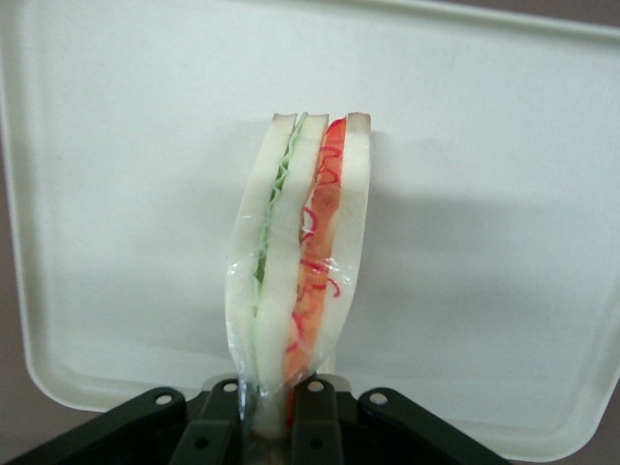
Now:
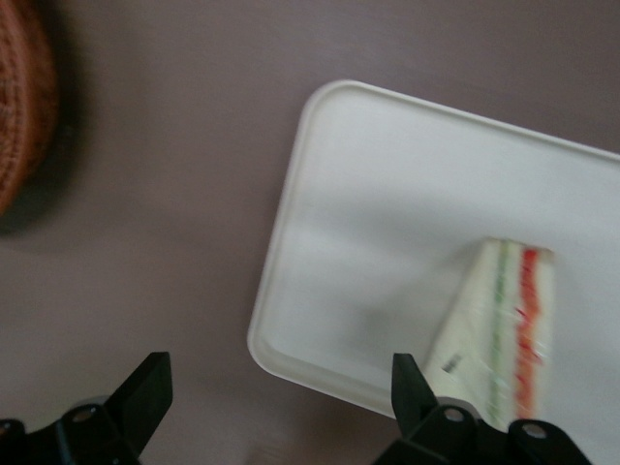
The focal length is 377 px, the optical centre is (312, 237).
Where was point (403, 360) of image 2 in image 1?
on the gripper
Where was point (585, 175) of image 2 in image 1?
[411, 52]
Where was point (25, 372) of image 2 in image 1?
out of view
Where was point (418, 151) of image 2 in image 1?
[186, 55]
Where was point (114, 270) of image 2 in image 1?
out of view
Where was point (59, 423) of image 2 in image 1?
on the gripper
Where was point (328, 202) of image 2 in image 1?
[86, 155]
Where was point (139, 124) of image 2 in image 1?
out of view
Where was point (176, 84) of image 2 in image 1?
out of view
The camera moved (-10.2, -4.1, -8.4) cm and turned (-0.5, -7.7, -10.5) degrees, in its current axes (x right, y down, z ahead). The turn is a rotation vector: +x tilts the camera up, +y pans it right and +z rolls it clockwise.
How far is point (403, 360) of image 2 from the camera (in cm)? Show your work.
Match in image 1: it moves with the camera, so can't triangulate
Estimated depth ≈ 13.6 cm
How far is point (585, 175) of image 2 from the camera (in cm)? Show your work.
Match in image 1: (411, 52)
Lens distortion: small
With the camera's turn undone = (411, 52) rotated by (0.5, 7.7, 10.5) degrees = (503, 65)
Disparity in y = 65 - 175 = -110 px
Pixels from centre = 65 - 237 = -172 px
Depth = (focal length * move down - pixels from centre * move ahead) / disparity = (377 * (-4.1) - (-172) * (-8.4)) / (-110) = (-1545.7 - 1444.8) / (-110) = -2990.5 / (-110) = 27.2 cm
